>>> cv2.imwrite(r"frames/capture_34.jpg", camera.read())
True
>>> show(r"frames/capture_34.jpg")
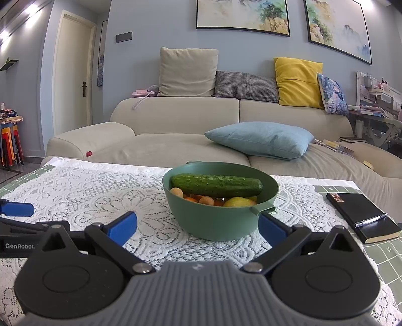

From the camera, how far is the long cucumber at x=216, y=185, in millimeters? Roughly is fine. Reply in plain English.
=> The camera sees the long cucumber at x=216, y=185 at a depth of 314 mm.
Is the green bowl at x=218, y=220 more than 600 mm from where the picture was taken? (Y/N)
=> N
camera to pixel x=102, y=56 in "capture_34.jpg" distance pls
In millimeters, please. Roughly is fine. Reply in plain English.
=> Seen from the camera, pixel x=102, y=56 in "capture_34.jpg" lies at a depth of 2306 mm.
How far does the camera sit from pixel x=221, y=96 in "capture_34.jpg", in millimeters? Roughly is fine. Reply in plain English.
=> Pixel x=221, y=96 in "capture_34.jpg" sits 1313 mm from the camera.
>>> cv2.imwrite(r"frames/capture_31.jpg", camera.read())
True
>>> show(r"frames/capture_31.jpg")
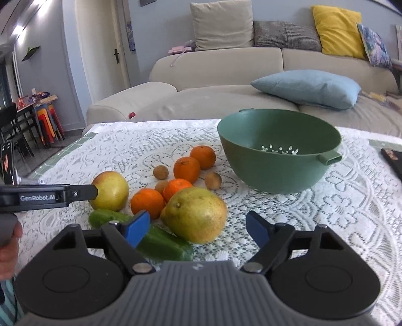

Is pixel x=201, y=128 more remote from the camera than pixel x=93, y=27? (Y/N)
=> N
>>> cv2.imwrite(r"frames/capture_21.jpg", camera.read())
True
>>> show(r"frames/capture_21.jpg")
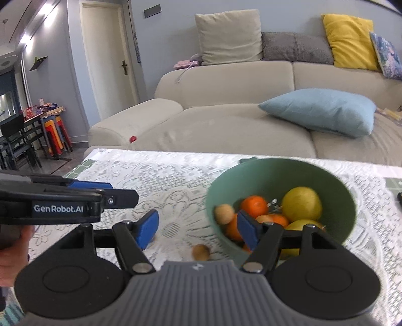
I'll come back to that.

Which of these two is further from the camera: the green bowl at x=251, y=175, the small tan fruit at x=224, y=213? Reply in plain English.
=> Depth comparison of the green bowl at x=251, y=175 and the small tan fruit at x=224, y=213: the farther is the green bowl.
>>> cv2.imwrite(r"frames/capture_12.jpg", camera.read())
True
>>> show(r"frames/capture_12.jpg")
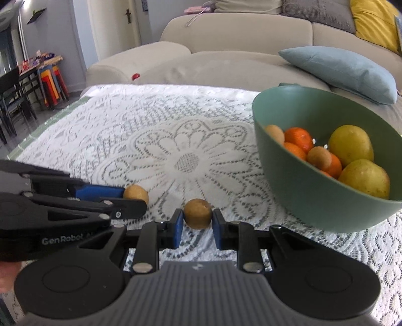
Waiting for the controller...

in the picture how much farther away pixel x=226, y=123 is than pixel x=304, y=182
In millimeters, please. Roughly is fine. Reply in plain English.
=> The range offset of pixel x=226, y=123 beyond pixel x=304, y=182 is 194 mm.
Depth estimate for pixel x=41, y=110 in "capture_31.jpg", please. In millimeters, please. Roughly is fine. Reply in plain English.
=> Pixel x=41, y=110 in "capture_31.jpg" sits 1813 mm from the camera.
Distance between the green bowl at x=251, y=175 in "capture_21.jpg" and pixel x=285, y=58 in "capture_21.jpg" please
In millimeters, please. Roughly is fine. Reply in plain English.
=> Between the green bowl at x=251, y=175 in "capture_21.jpg" and pixel x=285, y=58 in "capture_21.jpg", the distance is 1083 mm.
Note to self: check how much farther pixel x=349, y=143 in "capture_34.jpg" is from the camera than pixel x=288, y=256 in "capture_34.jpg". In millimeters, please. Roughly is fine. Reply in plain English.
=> Along the optical axis, pixel x=349, y=143 in "capture_34.jpg" is offset behind pixel x=288, y=256 in "capture_34.jpg" by 952 mm.
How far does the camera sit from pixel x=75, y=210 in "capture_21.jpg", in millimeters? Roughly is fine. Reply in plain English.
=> Looking through the camera, pixel x=75, y=210 in "capture_21.jpg" is about 99 mm away.
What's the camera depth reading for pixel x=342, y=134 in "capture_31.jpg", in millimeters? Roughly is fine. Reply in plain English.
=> The camera depth at pixel x=342, y=134 in "capture_31.jpg" is 398 mm.
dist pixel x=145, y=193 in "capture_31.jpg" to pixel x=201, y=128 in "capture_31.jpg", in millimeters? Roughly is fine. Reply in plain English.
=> distance from pixel x=145, y=193 in "capture_31.jpg" to pixel x=201, y=128 in "capture_31.jpg" is roughly 317 mm
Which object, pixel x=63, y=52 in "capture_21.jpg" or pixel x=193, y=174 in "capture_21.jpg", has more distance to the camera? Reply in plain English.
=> Between pixel x=63, y=52 in "capture_21.jpg" and pixel x=193, y=174 in "capture_21.jpg", the greater distance from the camera belongs to pixel x=63, y=52 in "capture_21.jpg".
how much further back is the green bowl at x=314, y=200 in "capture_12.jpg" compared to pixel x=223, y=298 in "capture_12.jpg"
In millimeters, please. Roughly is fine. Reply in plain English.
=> The offset in depth of the green bowl at x=314, y=200 in "capture_12.jpg" relative to pixel x=223, y=298 in "capture_12.jpg" is 67 mm.
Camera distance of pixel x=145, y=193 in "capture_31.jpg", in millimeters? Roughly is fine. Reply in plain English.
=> Pixel x=145, y=193 in "capture_31.jpg" has a depth from the camera of 245 mm.
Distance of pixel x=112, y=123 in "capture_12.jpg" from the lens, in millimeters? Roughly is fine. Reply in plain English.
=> Pixel x=112, y=123 in "capture_12.jpg" sits 345 mm from the camera.
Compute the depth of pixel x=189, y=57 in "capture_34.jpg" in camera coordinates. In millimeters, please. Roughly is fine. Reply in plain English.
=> From the lens, pixel x=189, y=57 in "capture_34.jpg" is about 1254 mm away.
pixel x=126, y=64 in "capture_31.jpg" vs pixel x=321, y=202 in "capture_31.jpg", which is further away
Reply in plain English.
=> Between pixel x=126, y=64 in "capture_31.jpg" and pixel x=321, y=202 in "capture_31.jpg", the object deeper in the scene is pixel x=126, y=64 in "capture_31.jpg".
